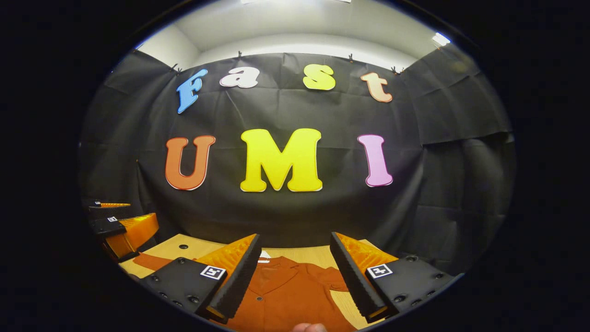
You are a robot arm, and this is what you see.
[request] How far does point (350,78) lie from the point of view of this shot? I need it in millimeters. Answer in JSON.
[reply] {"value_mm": 770}
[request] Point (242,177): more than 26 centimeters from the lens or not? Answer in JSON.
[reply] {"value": true}
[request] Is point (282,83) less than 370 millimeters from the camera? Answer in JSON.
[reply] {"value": false}
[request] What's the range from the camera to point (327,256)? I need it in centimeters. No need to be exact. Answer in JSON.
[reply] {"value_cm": 59}
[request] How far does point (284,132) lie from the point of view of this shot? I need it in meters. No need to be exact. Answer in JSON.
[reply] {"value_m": 0.67}
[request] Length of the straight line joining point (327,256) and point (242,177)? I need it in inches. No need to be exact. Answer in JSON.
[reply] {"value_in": 23}
